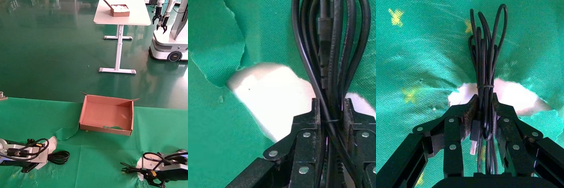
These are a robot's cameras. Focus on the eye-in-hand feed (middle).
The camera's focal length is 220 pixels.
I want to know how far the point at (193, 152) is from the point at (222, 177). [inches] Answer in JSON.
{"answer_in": 2.0}
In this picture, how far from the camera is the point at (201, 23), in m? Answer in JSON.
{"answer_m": 0.252}
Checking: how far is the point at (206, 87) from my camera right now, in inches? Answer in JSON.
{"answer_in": 10.6}
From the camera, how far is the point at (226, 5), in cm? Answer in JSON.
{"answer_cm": 23.7}
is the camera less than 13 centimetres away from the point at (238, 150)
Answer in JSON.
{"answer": false}
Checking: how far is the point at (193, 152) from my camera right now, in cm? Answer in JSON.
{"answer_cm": 29.7}
